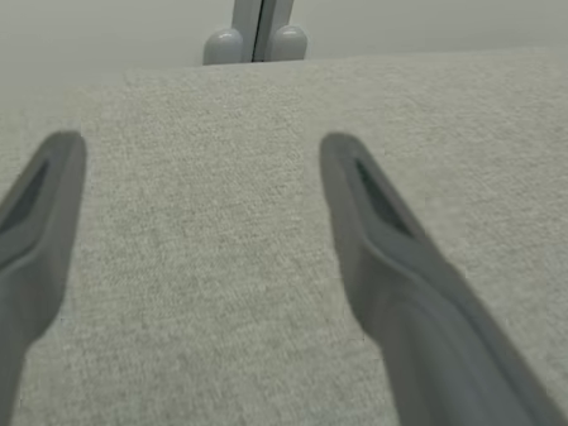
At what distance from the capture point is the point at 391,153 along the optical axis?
0.839ft

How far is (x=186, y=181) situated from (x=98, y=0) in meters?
0.369

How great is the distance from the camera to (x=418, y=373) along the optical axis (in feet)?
0.236

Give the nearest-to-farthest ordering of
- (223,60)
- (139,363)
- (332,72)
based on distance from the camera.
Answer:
1. (139,363)
2. (332,72)
3. (223,60)

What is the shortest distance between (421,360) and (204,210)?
0.147 meters

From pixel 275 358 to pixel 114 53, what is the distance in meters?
0.460

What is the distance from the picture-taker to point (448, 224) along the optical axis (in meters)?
0.224

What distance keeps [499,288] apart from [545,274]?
0.80 inches

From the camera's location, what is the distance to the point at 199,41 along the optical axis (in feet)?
1.921

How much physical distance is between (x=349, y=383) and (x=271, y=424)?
0.079 ft

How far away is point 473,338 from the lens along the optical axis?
0.072m

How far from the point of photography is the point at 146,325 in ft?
0.564

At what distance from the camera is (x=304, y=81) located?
303 millimetres

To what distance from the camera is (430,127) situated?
27.9 cm

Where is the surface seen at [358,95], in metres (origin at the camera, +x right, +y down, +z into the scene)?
(0.036, -0.056, 0.297)

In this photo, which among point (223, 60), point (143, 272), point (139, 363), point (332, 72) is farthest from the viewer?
point (223, 60)

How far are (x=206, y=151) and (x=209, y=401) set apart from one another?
0.108 m

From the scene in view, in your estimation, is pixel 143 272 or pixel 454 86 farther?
pixel 454 86

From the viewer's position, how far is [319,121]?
0.889 ft

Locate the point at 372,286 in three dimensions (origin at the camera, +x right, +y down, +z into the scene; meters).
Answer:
(0.011, 0.009, 0.083)

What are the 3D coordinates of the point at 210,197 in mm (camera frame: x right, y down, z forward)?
(-25, -5, 217)

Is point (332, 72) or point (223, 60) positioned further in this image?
point (223, 60)

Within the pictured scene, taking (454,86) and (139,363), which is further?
(454,86)
